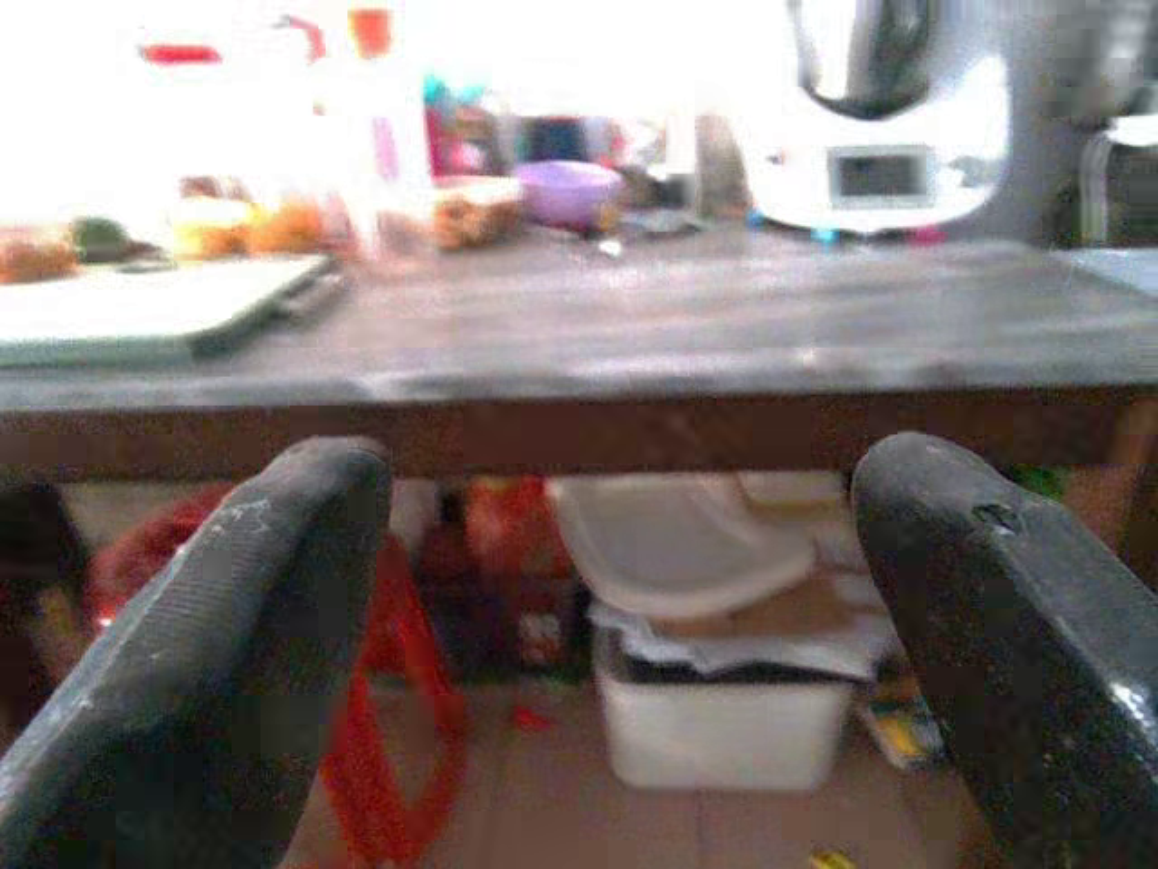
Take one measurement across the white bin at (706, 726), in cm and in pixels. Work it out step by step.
True span ≈ 30.6 cm
Edges: (604, 705), (834, 753)
Span in the image = √((834 − 604)² + (753 − 705)²) = 235 px
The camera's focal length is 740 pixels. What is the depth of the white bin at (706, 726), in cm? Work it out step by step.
Distance = focal length × true span / span in the image = 740 × 30.6 / 235 = 96.4 cm
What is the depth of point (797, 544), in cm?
98.7
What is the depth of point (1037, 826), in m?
0.065
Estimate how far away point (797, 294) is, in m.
0.627
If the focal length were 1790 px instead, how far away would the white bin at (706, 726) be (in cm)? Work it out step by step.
Distance = focal length × true span / span in the image = 1790 × 30.6 / 235 = 233.1 cm
